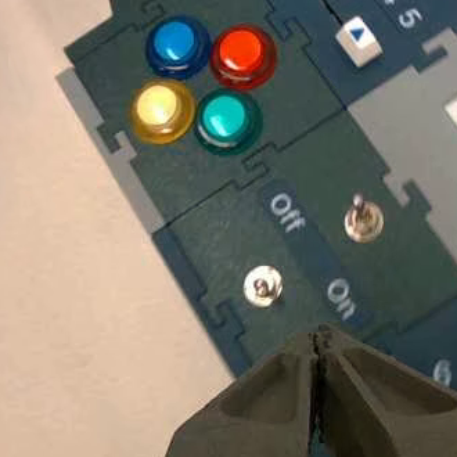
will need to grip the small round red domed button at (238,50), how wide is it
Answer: 0.032 metres
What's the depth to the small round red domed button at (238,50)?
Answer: 0.282 metres
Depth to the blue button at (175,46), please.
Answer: 0.287 metres
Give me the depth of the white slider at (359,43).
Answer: 0.268 metres
